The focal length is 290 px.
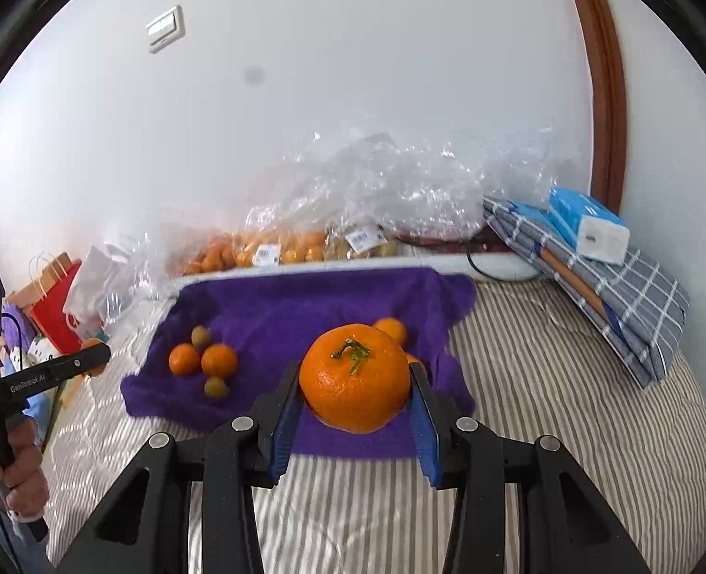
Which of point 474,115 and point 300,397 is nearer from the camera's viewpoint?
point 300,397

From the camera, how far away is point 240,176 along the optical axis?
0.472 metres

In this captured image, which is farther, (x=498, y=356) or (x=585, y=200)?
(x=585, y=200)

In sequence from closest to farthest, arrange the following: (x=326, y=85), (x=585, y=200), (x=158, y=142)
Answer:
(x=585, y=200) < (x=326, y=85) < (x=158, y=142)

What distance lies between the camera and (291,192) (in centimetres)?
46.9

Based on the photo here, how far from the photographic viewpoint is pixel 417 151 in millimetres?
391

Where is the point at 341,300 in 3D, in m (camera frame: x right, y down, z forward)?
(-0.013, 0.016, 0.348)

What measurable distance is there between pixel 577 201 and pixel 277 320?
1.471 feet

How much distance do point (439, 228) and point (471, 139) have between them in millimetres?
193

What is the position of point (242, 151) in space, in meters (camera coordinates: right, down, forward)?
(-0.198, -0.244, 0.447)

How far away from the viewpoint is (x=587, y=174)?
396 millimetres

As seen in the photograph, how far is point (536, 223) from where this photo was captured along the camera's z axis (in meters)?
0.285

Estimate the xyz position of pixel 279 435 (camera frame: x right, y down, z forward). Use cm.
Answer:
(-2.2, 4.3, 7.4)

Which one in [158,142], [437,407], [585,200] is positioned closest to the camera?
[437,407]

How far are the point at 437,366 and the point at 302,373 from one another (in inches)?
5.84

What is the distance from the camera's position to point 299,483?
0.609 feet

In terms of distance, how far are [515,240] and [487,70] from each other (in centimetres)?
29.9

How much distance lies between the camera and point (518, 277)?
0.318m

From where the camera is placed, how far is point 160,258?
1.275 ft

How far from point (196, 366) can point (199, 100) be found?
45.5 cm

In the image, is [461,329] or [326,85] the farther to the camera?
[326,85]

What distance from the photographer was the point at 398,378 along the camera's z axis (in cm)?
9.9

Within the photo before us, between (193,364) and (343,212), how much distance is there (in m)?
0.310
